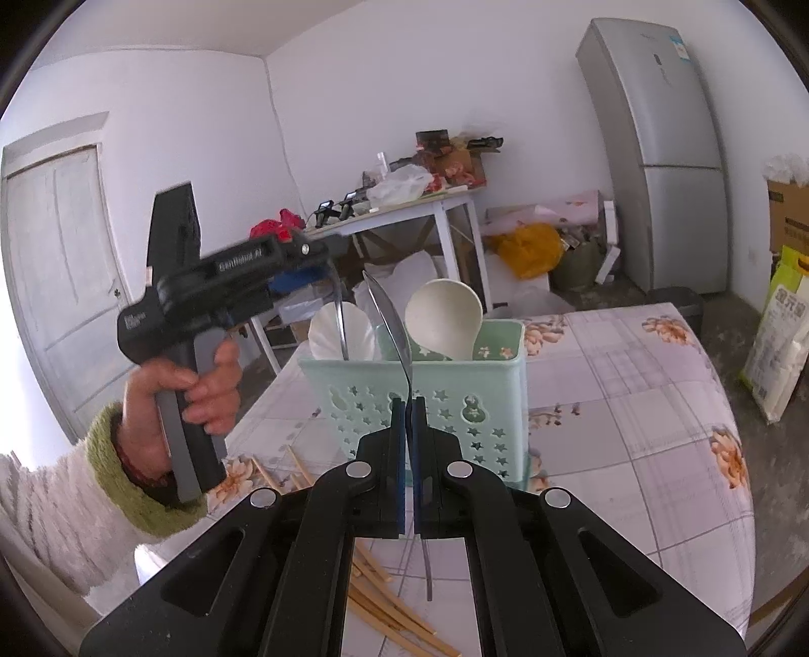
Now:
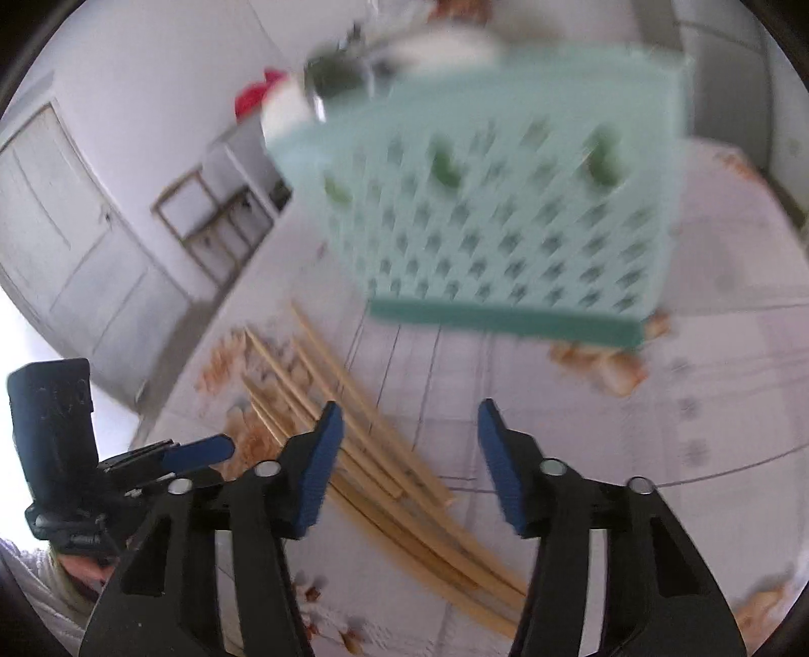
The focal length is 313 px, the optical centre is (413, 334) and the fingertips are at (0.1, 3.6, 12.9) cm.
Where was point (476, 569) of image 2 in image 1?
[403, 617]
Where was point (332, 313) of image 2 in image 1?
[322, 462]
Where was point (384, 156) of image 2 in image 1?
[366, 391]
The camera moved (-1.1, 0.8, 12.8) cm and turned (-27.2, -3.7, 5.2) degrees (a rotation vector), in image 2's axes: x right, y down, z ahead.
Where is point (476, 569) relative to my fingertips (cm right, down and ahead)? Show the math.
In image 1: (403, 617)
Lens distortion: too large to triangulate
Depth ~ 11.2 cm
Right of the camera ~ 2.9 cm
Down from the camera ~ 10.9 cm
Offset = (right, down, depth) - fingertips = (2.9, 10.9, 11.2) - (0.1, 3.6, 12.9) = (2.8, 7.3, -1.7) cm
Would the fingertips close on that exact spot? no
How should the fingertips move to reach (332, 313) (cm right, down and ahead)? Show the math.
In image 1: (322, 462)
Lens distortion: too large to triangulate
Depth ~ 26.2 cm
Right of the camera ~ -7.0 cm
Down from the camera ~ -1.8 cm
Offset = (right, down, depth) - fingertips = (-7.0, -1.8, 26.2) - (0.1, 3.6, 12.9) = (-7.1, -5.4, 13.3) cm
Would the fingertips close on that exact spot? no
